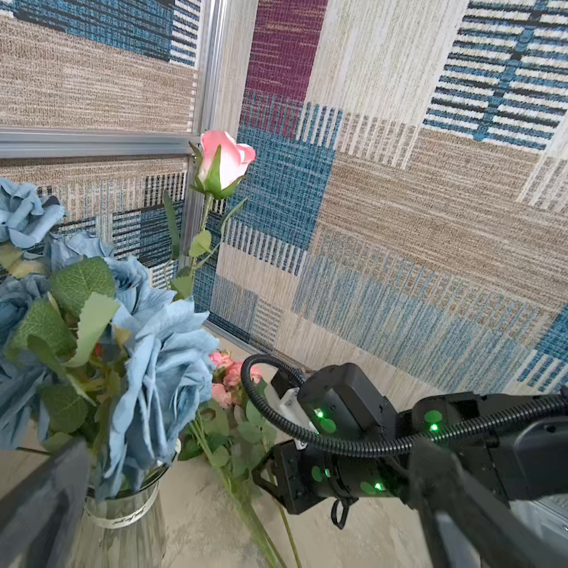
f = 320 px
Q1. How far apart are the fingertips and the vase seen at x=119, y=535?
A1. 27.9 cm

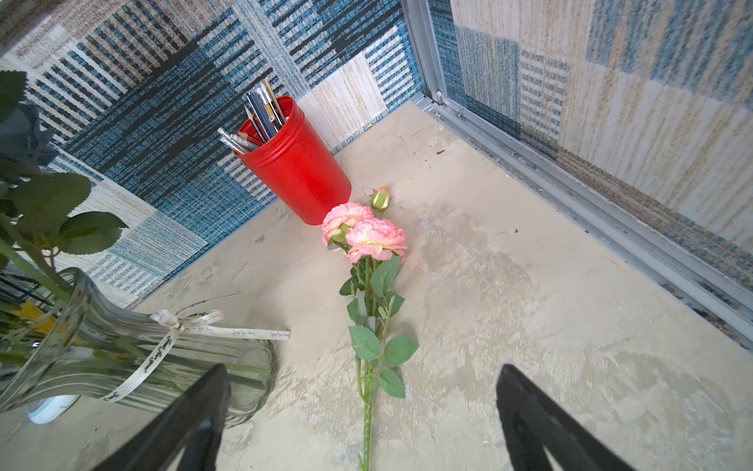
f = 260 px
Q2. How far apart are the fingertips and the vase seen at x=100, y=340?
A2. 22.7 cm

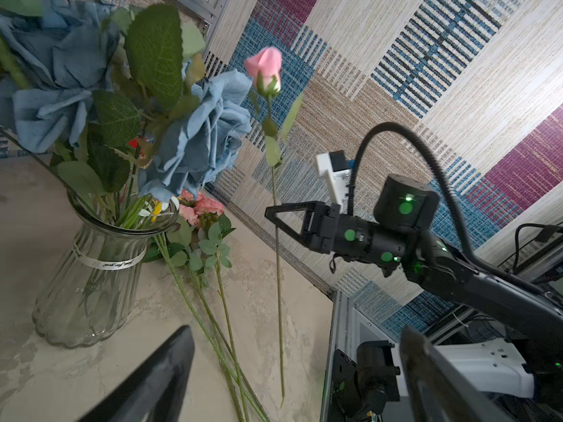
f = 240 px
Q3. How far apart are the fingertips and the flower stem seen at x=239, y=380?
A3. 38.5 cm

